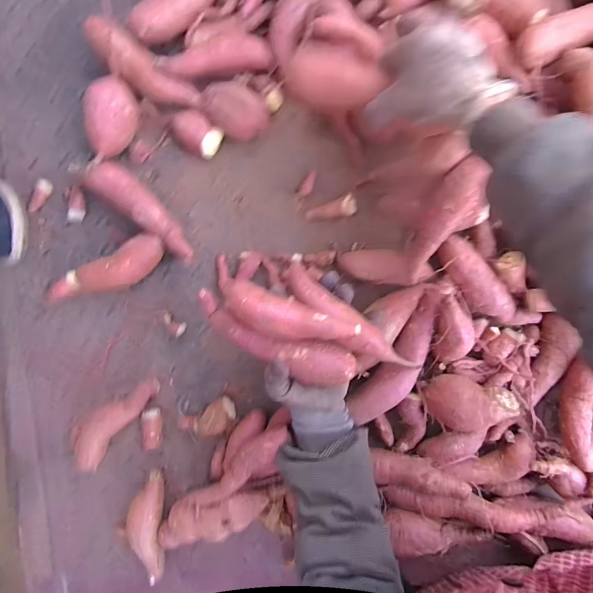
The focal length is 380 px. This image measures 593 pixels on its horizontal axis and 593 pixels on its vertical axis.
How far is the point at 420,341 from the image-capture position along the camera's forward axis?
46.9 cm

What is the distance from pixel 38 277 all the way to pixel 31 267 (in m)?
0.017

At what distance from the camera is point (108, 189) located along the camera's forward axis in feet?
1.572

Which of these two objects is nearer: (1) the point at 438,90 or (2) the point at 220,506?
(1) the point at 438,90

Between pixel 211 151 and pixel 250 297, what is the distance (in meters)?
0.243

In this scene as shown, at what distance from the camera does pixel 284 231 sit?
0.531 metres

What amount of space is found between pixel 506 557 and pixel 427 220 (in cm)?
45.9

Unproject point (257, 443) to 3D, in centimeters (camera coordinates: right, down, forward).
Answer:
(-4.8, 17.9, 46.3)

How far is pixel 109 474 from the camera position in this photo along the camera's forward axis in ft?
1.852

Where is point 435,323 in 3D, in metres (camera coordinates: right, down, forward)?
(0.171, 0.034, 0.465)

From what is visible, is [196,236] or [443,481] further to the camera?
[196,236]

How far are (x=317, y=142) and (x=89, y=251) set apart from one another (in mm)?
355

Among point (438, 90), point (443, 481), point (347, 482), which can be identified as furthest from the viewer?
point (443, 481)

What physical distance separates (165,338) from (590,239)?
487 millimetres

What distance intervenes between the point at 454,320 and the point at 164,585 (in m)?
0.554

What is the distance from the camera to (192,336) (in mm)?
530

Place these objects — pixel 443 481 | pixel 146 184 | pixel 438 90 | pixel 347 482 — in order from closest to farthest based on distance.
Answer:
pixel 438 90, pixel 347 482, pixel 443 481, pixel 146 184

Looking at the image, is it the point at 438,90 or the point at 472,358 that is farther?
the point at 472,358

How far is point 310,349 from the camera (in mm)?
399

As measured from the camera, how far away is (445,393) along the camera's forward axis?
1.508 ft

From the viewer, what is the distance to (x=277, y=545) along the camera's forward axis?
53.8 centimetres

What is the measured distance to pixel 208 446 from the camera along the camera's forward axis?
0.525 m

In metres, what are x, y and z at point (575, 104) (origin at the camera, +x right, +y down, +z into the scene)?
(0.306, -0.211, 0.415)
